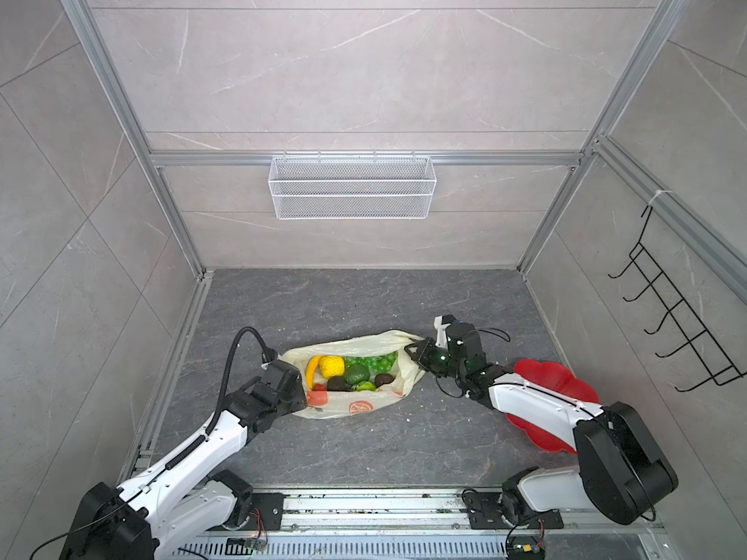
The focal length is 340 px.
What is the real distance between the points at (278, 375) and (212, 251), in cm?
74.1
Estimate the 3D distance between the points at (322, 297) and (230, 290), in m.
0.318
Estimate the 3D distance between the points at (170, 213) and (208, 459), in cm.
81.3
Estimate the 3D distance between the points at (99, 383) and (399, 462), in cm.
71.9
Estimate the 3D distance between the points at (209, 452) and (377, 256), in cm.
87.8
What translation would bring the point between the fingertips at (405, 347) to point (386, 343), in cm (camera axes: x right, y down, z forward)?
-5.2, -1.2, -1.6
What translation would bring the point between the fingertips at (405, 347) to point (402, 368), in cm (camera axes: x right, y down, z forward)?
-1.8, 4.5, -4.9
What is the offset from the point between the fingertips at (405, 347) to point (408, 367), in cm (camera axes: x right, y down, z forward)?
-0.4, 4.2, -5.4
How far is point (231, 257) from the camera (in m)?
1.232
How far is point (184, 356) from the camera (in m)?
1.016
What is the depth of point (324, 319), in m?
1.090
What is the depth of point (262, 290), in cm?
117.4
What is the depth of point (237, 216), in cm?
109.6
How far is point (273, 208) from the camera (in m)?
0.932
